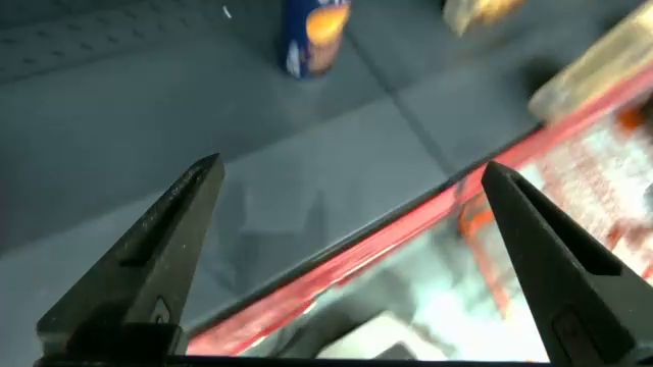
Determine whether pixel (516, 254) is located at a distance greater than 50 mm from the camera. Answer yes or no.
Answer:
yes
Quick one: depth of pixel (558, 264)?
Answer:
85 mm
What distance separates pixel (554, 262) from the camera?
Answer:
86 mm
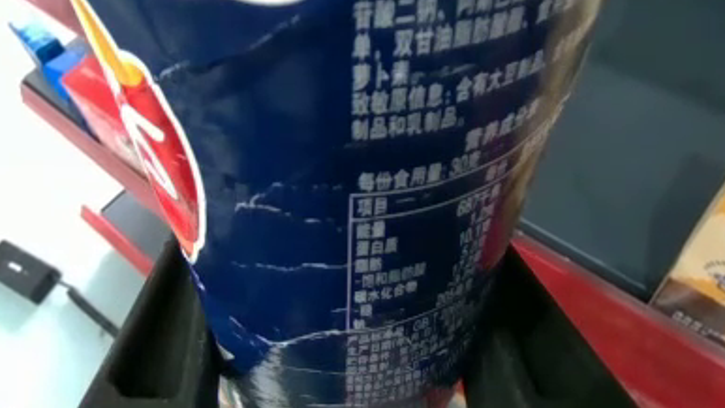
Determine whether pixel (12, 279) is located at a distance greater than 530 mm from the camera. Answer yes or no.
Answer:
yes
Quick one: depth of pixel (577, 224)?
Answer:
303 mm
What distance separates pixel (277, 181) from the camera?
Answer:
62 mm
